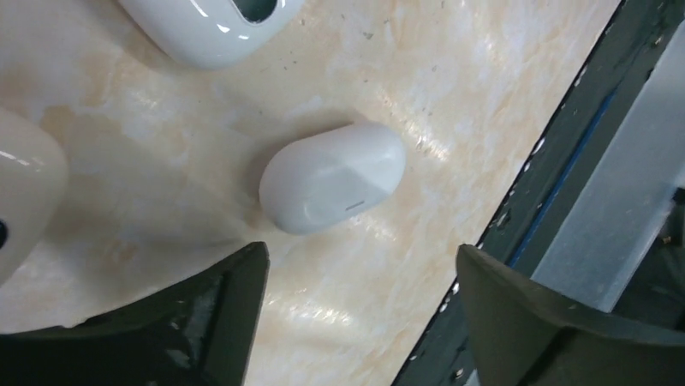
(1) Is the separation between the white charging case located at (333,173) and the tool tip below 0.7 in?
Solution: no
